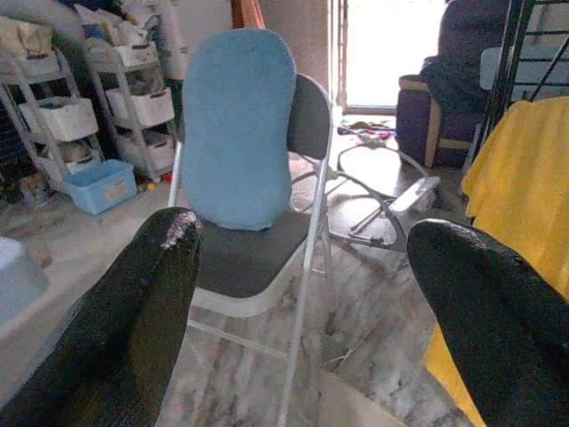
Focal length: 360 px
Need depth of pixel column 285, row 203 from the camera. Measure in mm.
845 millimeters.
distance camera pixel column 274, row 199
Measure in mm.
838 millimeters.
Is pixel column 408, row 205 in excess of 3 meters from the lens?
No.
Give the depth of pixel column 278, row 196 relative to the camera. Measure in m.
0.839 meters.
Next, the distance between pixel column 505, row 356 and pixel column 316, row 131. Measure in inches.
30.2 inches.
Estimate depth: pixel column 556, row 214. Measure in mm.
515 millimeters.
